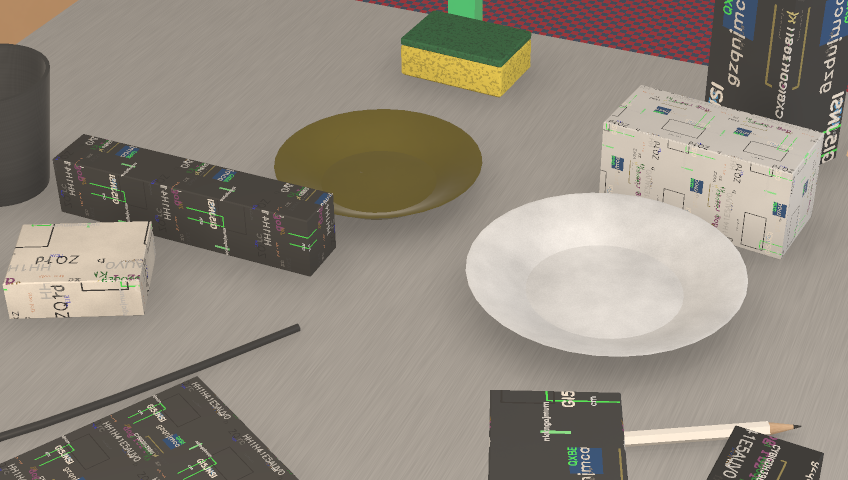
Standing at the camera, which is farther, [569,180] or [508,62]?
[508,62]

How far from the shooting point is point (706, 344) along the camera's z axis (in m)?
0.959

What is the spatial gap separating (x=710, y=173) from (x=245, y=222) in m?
0.312

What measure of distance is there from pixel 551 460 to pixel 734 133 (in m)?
0.378

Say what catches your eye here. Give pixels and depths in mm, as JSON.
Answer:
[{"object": "box", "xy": [714, 166], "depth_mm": 1022}]

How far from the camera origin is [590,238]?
1.045m

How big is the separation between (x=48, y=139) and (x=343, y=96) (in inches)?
9.57

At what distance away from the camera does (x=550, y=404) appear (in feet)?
2.531

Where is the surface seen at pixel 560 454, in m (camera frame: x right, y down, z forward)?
(0.066, 0.104, 0.741)

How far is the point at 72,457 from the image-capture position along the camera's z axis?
81.2cm

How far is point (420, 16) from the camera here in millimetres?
1341

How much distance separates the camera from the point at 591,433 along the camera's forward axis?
2.471 ft

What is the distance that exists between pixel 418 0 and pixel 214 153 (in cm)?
236.8

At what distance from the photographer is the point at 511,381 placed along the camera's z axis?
3.056 feet

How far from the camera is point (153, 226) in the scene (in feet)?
3.478

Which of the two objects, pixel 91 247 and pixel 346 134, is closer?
pixel 91 247

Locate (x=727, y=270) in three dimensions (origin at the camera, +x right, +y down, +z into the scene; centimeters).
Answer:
(19.6, 2.0, 99.4)

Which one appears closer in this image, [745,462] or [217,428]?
[745,462]
